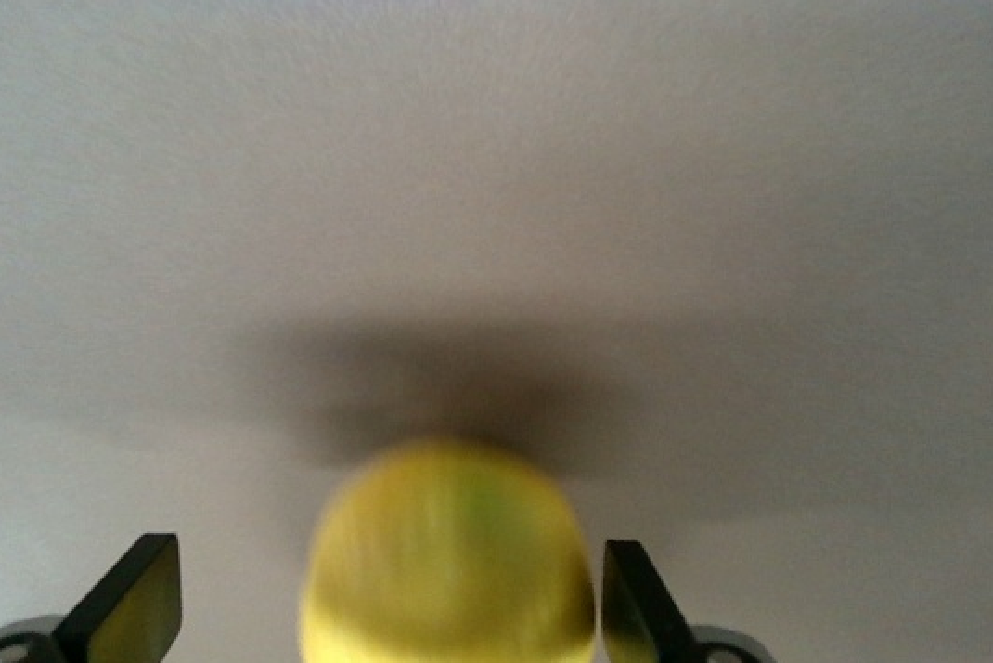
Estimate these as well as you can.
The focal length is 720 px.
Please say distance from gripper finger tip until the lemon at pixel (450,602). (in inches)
1.4
